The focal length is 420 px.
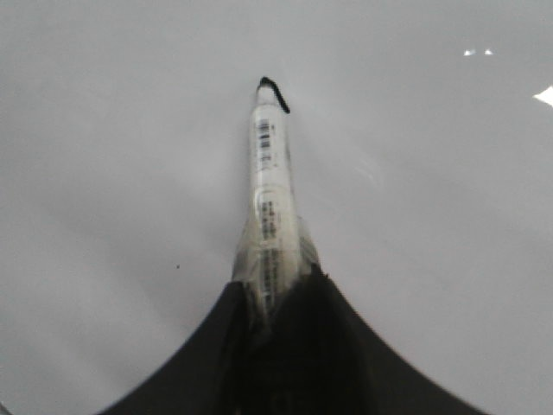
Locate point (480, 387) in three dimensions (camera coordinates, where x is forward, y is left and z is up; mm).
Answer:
(170, -82, -75)

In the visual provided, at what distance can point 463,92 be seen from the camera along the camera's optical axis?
150 millimetres

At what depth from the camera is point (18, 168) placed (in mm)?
263

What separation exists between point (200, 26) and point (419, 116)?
4.00 inches

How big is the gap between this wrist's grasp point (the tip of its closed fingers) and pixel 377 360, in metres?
0.044

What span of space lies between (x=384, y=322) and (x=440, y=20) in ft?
0.393

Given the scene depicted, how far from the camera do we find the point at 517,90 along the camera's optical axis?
0.470 ft

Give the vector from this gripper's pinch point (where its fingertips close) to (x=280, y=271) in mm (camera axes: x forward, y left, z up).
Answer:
(2, 1, 11)

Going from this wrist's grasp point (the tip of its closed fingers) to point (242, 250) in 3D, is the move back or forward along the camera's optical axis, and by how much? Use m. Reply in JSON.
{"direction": "forward", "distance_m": 0.029}

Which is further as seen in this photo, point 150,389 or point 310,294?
point 310,294

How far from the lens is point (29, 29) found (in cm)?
23.3

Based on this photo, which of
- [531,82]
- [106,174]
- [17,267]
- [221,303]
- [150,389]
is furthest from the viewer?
[17,267]

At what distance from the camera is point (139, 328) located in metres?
0.247

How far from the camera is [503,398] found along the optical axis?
16.7 cm

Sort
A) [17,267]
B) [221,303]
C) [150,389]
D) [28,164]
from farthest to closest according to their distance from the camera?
1. [17,267]
2. [28,164]
3. [221,303]
4. [150,389]

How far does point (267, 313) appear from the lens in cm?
9.4

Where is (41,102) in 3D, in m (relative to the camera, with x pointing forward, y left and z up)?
(0.241, 0.131, 0.053)

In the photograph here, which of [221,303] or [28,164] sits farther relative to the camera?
[28,164]

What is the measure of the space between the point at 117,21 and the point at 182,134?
63mm

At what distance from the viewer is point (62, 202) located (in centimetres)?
25.1

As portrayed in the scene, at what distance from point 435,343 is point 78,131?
205 mm

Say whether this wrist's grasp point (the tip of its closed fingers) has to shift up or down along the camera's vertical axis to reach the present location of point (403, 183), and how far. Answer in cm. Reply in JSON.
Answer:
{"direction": "up", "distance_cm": 3.7}

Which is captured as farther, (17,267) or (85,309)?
(17,267)

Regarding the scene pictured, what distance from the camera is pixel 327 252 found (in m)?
0.186

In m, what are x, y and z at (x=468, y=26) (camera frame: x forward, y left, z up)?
(0.145, -0.066, 0.058)

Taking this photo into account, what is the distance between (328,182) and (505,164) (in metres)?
0.065

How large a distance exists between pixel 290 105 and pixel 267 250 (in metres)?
0.072
